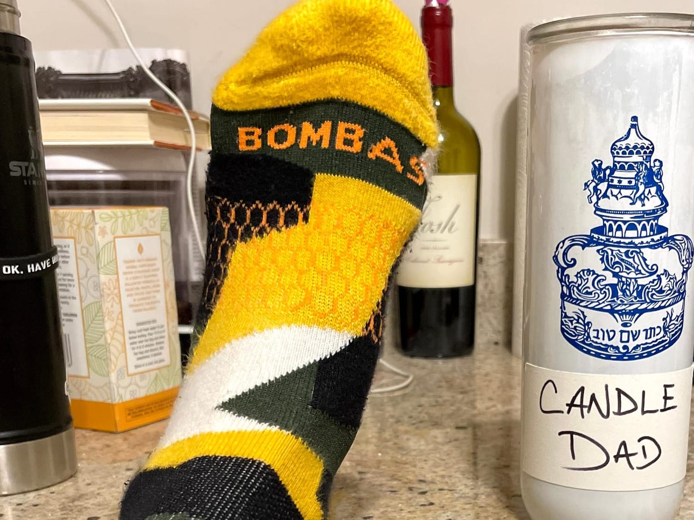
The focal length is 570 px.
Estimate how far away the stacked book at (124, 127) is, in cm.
49.6
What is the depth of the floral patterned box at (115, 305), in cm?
46.1
